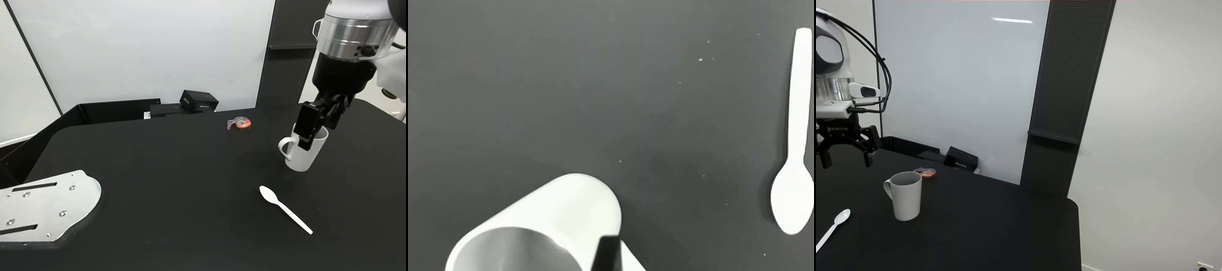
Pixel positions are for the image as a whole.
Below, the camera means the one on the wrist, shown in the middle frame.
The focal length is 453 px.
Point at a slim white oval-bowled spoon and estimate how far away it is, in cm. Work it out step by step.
Pixel: (798, 132)
Endpoints: (792, 53), (792, 234)
Span in the image = 234 - 53 = 181 px
Real span ≈ 13.2 cm
Distance = focal length · real span / span in the image = 453 · 13.2 / 181 = 33.0 cm
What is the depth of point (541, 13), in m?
0.324
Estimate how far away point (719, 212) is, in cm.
35.8
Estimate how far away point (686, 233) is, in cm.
36.7
